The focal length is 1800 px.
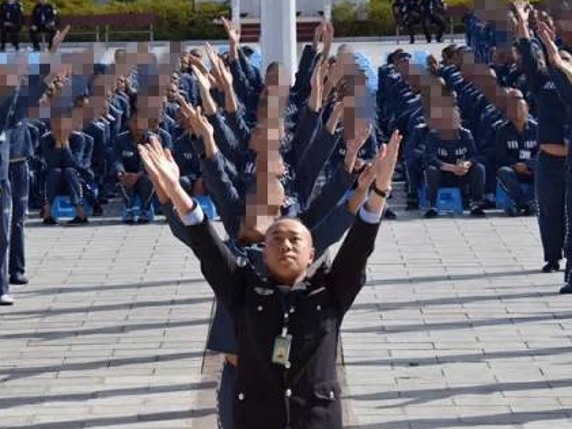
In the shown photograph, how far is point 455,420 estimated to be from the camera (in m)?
11.6

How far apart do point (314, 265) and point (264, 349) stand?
1179 mm

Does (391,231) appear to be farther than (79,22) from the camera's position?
No

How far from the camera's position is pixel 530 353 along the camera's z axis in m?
13.5

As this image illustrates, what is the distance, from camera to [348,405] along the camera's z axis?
39.4ft

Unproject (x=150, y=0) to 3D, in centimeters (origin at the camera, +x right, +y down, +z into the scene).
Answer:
(-408, -643, 5397)

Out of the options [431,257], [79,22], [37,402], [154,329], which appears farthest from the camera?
[79,22]

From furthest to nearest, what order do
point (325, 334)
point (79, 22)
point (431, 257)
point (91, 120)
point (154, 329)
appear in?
1. point (79, 22)
2. point (91, 120)
3. point (431, 257)
4. point (154, 329)
5. point (325, 334)

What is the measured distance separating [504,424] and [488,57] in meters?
17.8

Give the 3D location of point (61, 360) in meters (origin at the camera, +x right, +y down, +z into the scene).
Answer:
(-1.71, 1.11, 13.64)

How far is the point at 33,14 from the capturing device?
153ft

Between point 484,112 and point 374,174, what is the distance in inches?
563

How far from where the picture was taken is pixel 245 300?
7.46 m

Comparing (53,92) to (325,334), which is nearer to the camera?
(325,334)

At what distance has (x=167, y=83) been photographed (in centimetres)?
2193

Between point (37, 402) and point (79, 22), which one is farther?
point (79, 22)

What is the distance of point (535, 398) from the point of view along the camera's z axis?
12130mm

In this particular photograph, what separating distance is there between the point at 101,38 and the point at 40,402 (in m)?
36.0

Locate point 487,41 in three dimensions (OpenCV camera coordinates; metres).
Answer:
(3.45, -2.97, 30.90)

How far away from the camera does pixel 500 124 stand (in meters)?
20.7

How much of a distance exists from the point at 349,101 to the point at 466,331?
2.06m

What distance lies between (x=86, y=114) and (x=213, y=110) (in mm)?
9478

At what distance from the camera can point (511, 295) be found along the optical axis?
1573 centimetres
